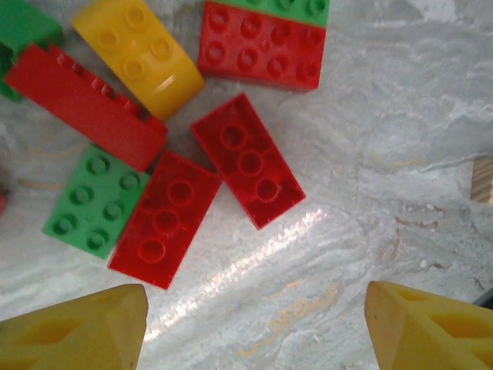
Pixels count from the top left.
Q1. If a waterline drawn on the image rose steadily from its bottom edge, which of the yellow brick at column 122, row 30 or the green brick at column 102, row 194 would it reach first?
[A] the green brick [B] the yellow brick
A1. A

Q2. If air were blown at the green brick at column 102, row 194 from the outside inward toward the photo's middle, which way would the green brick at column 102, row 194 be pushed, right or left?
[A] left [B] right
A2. B

